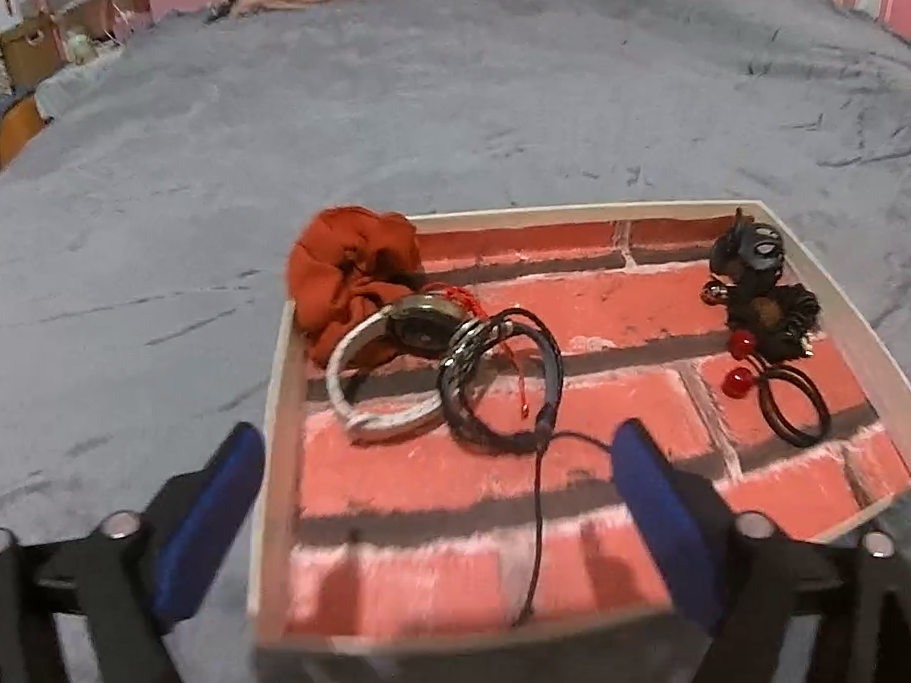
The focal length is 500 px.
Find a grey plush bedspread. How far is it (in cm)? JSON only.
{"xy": [74, 348], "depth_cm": 27.1}
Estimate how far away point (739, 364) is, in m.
0.241
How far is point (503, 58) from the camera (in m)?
0.654
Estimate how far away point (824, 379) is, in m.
0.224
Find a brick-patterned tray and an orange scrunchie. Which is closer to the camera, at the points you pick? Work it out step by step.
Brick-patterned tray: pixel (400, 543), depth: about 18.2 cm
Orange scrunchie: pixel (346, 264), depth: about 25.1 cm
Compare the depths: 18.2 < 25.1
Closer: brick-patterned tray
